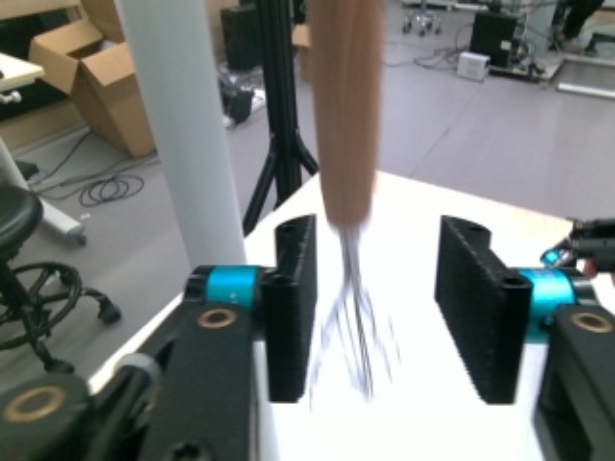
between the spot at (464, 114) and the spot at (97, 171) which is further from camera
The spot at (464, 114)

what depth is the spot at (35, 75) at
1.30 m

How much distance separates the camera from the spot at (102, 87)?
1.84 m

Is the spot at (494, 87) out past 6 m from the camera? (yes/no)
No

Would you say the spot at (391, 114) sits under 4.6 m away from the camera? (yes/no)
Yes

